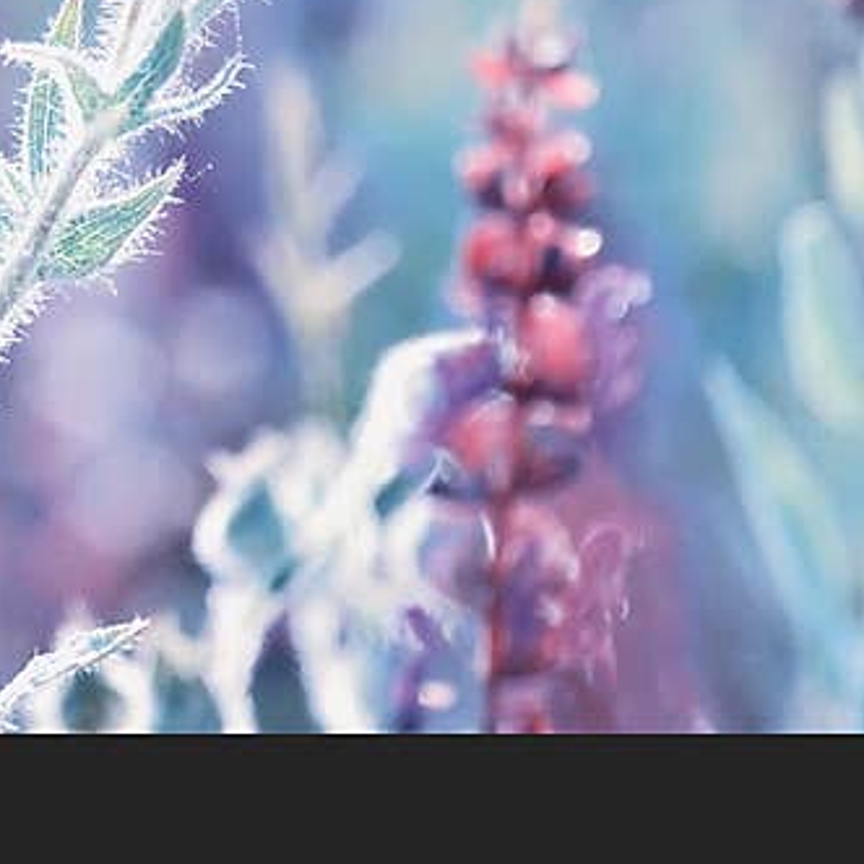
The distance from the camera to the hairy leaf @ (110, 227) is 23.2cm.
